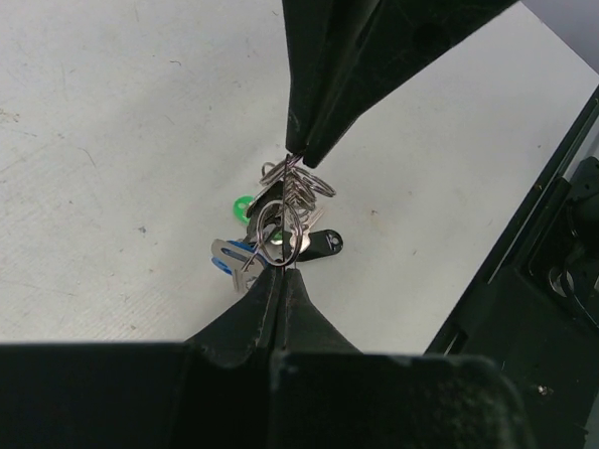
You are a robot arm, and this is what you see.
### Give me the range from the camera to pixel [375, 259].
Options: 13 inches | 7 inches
13 inches

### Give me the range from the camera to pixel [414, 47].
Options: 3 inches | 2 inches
3 inches

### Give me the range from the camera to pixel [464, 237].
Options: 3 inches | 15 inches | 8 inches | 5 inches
15 inches

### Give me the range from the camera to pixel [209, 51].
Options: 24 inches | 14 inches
14 inches

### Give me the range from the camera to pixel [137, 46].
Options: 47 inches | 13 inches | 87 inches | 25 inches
13 inches

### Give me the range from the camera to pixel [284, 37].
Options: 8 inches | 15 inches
15 inches

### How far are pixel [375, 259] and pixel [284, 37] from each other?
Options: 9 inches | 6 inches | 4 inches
9 inches

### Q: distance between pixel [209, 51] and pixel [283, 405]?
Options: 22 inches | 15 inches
15 inches

